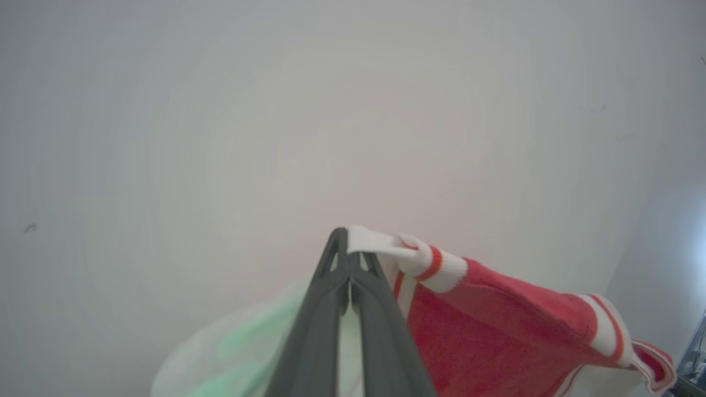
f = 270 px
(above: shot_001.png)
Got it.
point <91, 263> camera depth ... 8.9 in
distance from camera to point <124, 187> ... 9.3 in
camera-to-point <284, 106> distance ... 9.8 in
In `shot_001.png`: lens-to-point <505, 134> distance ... 12.9 in
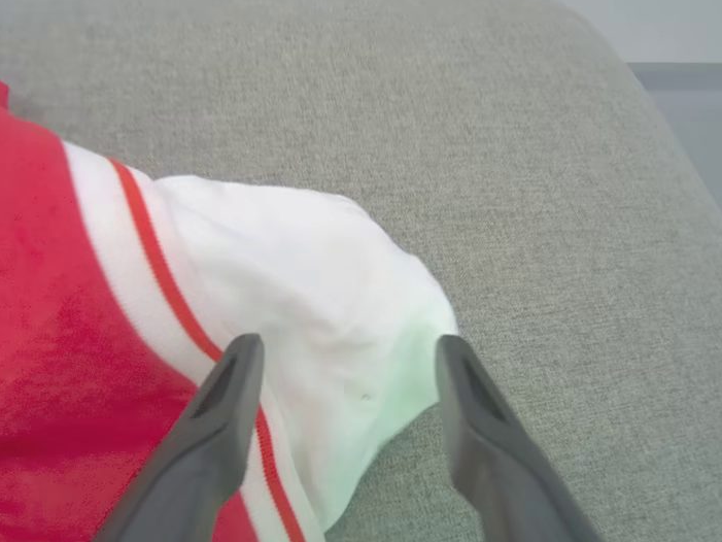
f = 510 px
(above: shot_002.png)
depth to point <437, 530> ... 5.6 in
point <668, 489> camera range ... 6.4 in
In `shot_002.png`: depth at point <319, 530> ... 5.1 in
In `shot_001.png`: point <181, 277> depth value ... 9.3 in
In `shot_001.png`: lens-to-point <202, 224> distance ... 9.4 in
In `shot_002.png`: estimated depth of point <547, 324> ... 7.3 in
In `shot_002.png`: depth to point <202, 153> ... 7.8 in
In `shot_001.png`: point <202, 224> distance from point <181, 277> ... 2.0 in
